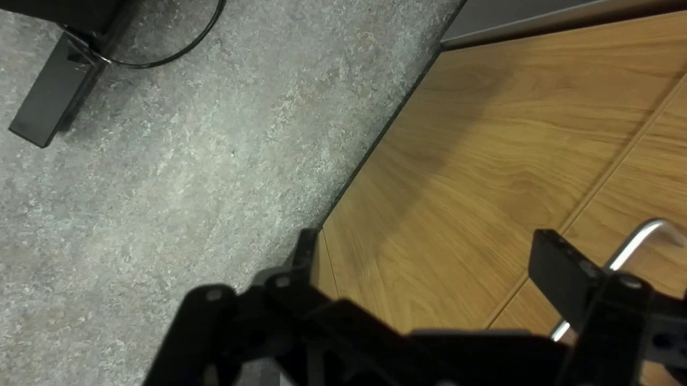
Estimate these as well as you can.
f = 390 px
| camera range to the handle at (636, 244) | 8.9 in. |
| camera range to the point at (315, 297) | 4.2 in. |
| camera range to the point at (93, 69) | 31.4 in. |
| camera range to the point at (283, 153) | 37.2 in. |
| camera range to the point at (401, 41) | 35.7 in. |
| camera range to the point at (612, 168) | 11.1 in. |
